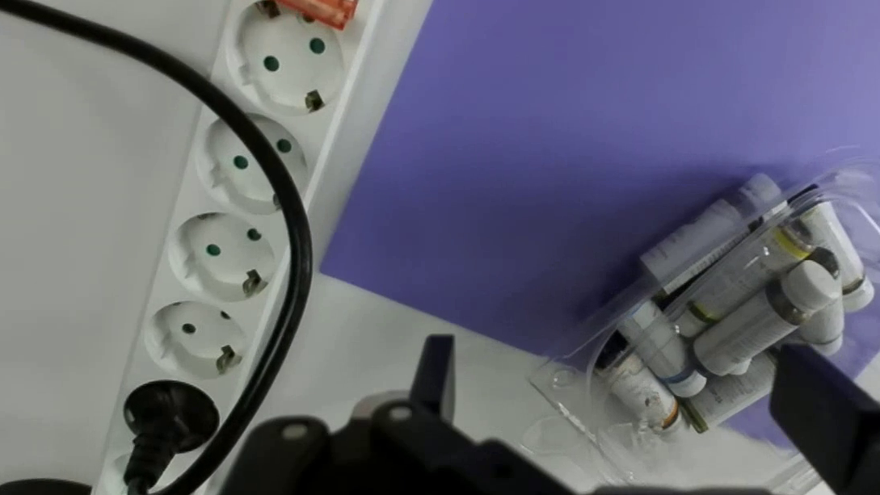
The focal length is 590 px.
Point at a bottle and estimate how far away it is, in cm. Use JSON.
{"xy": [798, 293], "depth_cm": 27.0}
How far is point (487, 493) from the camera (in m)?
0.09
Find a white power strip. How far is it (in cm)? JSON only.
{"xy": [285, 57], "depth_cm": 22.8}
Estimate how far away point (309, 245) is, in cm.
19.9
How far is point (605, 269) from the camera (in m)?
0.32
